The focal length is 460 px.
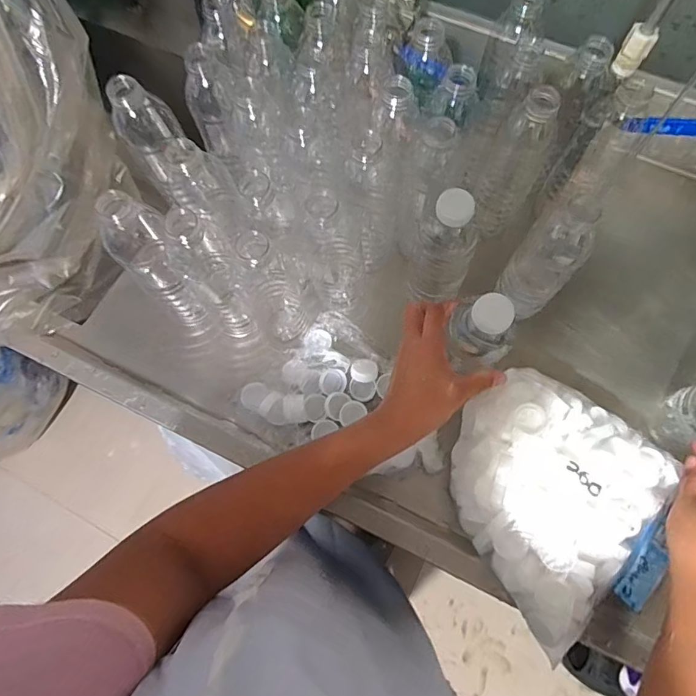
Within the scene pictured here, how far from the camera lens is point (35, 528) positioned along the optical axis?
160.6 cm

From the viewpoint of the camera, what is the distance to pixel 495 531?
43.0 cm

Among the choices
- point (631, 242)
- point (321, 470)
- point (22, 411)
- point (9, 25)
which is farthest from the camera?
point (22, 411)

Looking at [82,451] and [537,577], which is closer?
[537,577]

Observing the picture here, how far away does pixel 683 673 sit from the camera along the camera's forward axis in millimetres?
353

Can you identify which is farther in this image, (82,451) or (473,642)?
(82,451)

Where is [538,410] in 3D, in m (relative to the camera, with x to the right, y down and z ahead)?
(0.184, 0.059, 0.438)

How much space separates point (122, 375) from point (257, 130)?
0.319 metres

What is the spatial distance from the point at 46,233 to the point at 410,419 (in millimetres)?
460

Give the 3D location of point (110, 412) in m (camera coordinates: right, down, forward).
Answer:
(-0.785, 0.213, 1.586)

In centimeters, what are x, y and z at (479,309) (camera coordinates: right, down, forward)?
(10.4, -3.0, 35.7)

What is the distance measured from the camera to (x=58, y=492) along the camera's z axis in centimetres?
160.5

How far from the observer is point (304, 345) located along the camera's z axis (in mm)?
549

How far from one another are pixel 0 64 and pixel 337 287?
0.408 meters

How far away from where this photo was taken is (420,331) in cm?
43.0

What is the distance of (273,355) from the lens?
563mm

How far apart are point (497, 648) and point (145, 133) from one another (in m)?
1.396

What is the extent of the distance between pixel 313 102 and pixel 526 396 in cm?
36.6

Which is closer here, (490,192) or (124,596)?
(124,596)

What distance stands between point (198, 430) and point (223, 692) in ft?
1.111

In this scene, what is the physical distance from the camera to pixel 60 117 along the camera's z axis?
503mm

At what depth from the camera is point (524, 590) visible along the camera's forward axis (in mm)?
420

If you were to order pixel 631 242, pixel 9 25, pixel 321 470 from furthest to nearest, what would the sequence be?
pixel 631 242, pixel 9 25, pixel 321 470
